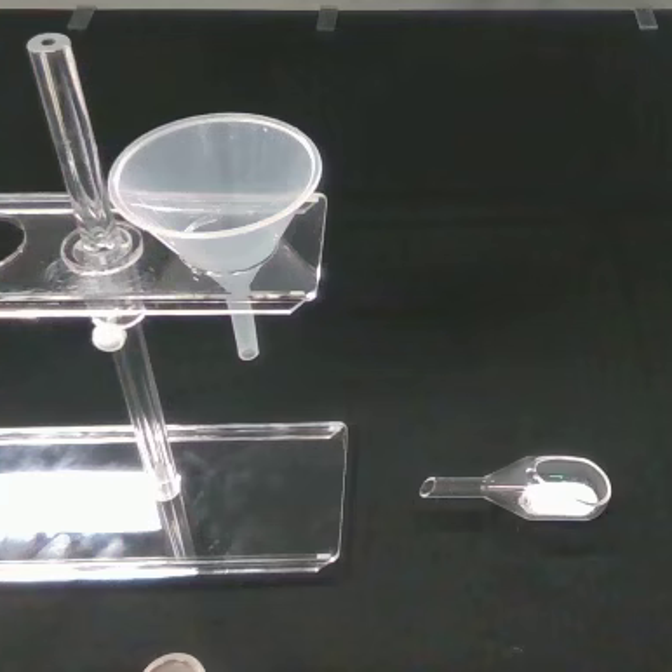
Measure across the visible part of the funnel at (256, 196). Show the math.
True span ≈ 7.5 cm
Endpoints: (181, 260), (315, 147)
Span in pixels = √((315 − 181)² + (260 − 147)²) = 175 px
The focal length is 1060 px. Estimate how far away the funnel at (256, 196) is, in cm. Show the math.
Distance from the camera = focal length × true span ÷ span in pixels = 1060 × 7.5 ÷ 175 = 45.4 cm
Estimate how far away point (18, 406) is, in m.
0.646
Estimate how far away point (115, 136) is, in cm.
86.9
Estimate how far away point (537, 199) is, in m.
0.816
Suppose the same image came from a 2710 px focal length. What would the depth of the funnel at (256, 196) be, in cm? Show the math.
Distance from the camera = focal length × true span ÷ span in pixels = 2710 × 7.5 ÷ 175 = 116.1 cm
